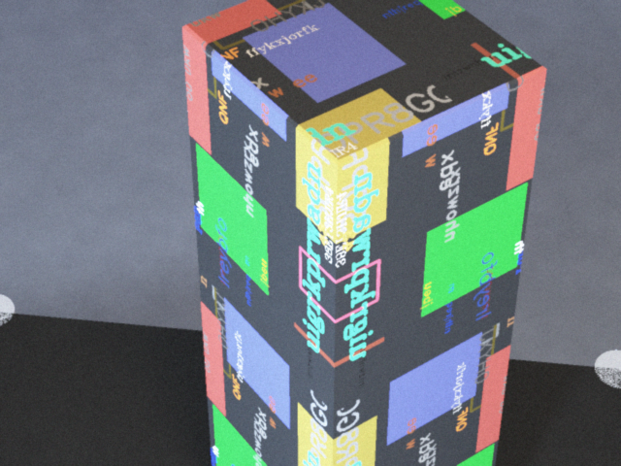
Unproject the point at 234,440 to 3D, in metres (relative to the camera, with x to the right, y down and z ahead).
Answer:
(-0.025, 0.067, 0.499)

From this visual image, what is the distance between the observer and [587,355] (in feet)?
6.761

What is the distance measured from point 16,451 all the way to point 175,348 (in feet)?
0.246

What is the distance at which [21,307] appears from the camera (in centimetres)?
212.7

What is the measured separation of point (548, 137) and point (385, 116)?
6.763 feet

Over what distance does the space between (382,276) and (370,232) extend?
19 millimetres

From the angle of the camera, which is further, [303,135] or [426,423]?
[426,423]

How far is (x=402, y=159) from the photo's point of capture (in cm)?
37.6

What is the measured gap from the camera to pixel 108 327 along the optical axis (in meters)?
0.606

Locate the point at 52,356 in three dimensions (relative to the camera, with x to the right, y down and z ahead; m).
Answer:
(-0.100, 0.048, 0.594)

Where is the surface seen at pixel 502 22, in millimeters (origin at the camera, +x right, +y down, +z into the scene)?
(329, -361, 2631)

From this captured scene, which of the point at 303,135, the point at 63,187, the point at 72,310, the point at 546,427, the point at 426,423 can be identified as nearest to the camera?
the point at 303,135

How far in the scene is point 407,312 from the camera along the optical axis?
1.366ft

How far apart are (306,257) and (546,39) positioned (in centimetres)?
225.9

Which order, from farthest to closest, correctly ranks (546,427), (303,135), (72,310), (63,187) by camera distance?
(63,187) > (72,310) > (546,427) > (303,135)

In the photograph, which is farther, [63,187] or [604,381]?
[63,187]

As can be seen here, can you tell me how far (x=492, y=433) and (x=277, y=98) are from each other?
0.157m

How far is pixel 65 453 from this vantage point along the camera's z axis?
0.559 meters

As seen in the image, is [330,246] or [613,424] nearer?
[330,246]

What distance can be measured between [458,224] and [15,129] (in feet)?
6.815

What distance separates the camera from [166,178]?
232.9 centimetres

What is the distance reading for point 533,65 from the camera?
1.281 ft

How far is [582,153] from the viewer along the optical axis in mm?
2373
